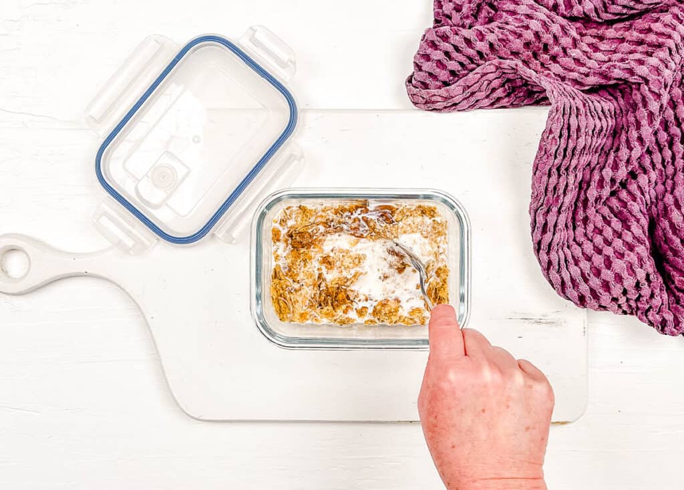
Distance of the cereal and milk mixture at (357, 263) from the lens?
71.0 centimetres.

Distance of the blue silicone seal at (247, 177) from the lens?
72.0 centimetres.

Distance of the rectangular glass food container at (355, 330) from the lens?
72.1 centimetres.

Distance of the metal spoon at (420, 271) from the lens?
71.0 centimetres.

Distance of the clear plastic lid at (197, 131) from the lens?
75.0 centimetres.

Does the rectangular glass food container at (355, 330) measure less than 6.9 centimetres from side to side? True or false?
False.

